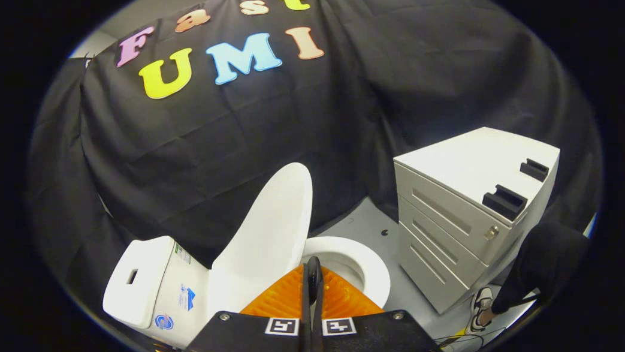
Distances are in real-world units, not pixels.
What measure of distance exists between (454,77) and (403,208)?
75.8 cm

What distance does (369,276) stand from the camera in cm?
35.1

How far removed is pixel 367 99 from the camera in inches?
44.29

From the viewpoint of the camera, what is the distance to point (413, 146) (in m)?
1.033

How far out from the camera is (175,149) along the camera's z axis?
0.824 m

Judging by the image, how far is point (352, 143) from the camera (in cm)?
123.5

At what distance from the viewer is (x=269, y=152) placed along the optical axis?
1022 mm

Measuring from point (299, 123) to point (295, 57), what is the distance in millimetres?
477

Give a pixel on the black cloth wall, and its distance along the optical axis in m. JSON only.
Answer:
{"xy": [215, 134], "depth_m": 0.895}

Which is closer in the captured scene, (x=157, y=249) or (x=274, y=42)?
(x=157, y=249)

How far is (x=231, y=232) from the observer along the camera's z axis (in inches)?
40.23

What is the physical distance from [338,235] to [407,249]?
0.583 meters

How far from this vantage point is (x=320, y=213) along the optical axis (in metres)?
1.240

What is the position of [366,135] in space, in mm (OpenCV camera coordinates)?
(353, -306, 1236)

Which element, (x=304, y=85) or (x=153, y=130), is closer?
(x=153, y=130)

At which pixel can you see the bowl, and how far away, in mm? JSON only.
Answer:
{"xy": [355, 266], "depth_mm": 408}

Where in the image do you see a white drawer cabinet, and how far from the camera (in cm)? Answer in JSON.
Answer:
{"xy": [466, 212], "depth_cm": 28.9}

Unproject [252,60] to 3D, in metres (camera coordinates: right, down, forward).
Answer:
(-0.335, -0.743, 0.878)

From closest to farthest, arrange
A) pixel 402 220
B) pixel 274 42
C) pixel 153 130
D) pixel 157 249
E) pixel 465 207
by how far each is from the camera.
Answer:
pixel 465 207
pixel 157 249
pixel 402 220
pixel 153 130
pixel 274 42

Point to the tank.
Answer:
[152,282]

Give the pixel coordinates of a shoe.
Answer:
(482, 304)

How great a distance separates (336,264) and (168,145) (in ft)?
3.219
